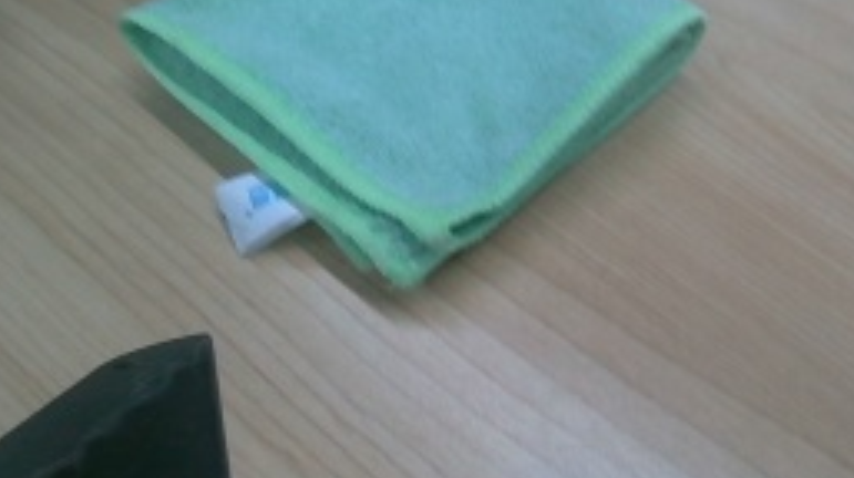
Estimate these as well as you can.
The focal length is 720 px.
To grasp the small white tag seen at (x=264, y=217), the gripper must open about 2 cm.
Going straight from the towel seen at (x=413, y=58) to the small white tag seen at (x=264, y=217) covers 6 cm.
